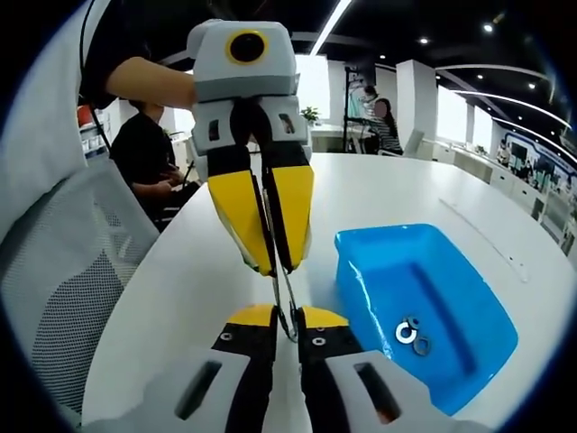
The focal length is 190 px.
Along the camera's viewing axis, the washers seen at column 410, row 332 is 0.11 m out.
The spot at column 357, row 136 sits 2.00 m from the camera.
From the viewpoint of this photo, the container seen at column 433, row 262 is 0.16 m away.
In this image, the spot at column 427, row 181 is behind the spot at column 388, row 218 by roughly 0.17 m.
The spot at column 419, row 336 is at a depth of 0.11 m.
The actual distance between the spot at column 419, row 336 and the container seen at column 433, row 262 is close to 0.09 m.
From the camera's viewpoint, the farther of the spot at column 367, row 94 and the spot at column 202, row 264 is the spot at column 367, row 94.
